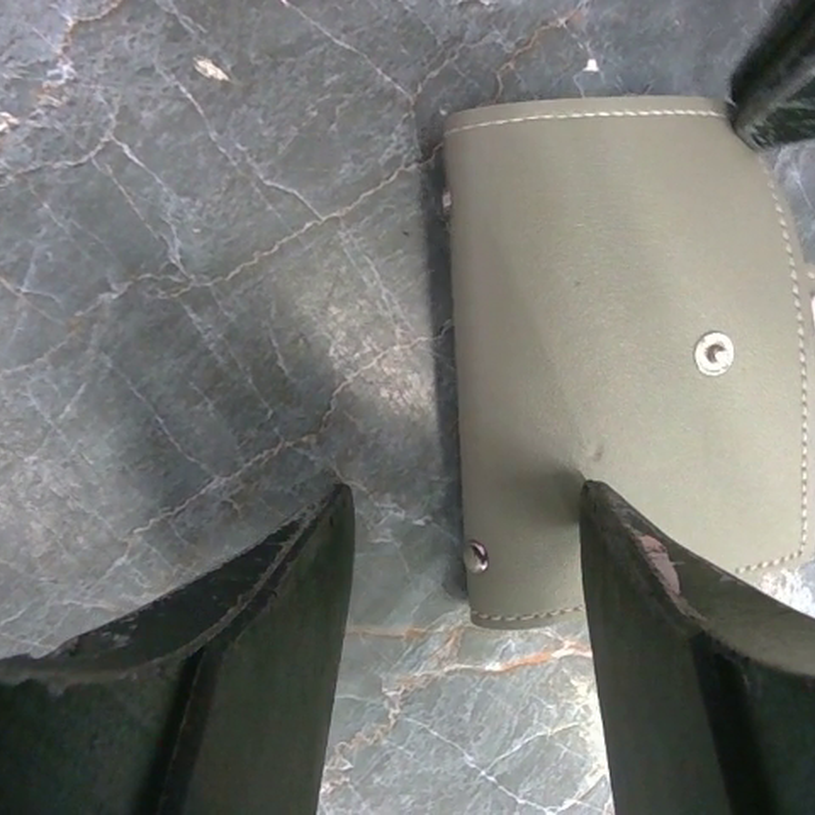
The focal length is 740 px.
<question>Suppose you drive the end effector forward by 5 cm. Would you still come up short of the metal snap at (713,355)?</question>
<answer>no</answer>
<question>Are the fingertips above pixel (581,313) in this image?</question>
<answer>No.</answer>
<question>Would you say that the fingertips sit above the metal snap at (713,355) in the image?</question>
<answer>No.</answer>
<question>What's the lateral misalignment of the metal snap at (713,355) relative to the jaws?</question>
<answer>Seen from the wrist camera, the metal snap at (713,355) is offset from the fingertips by 5.2 cm to the right.</answer>
